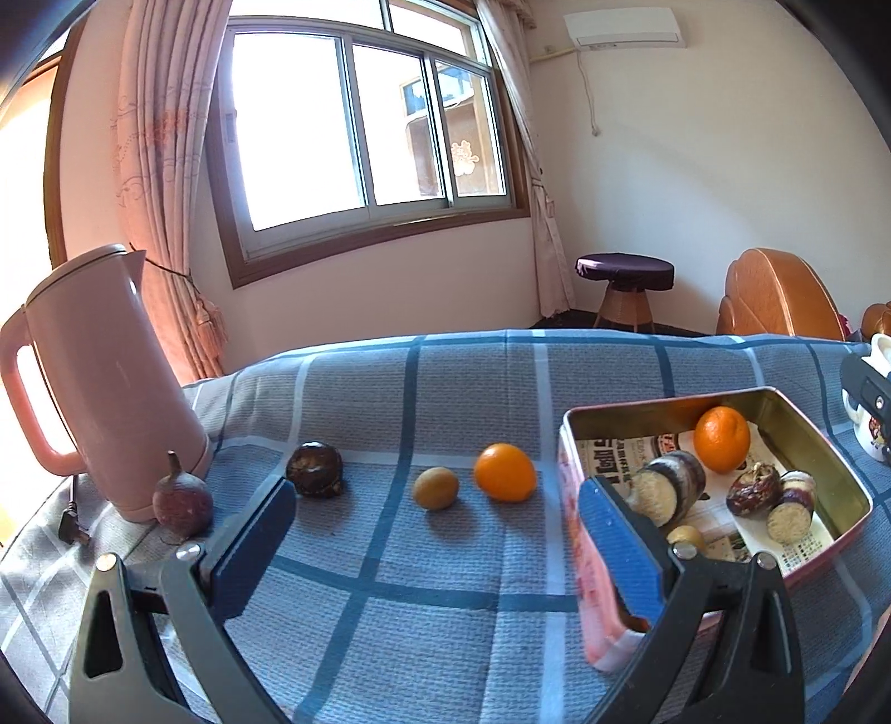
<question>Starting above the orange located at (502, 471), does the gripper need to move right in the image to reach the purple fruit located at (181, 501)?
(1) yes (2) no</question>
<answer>2</answer>
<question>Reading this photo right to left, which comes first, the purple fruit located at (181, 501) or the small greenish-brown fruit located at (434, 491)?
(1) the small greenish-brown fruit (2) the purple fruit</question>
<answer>1</answer>
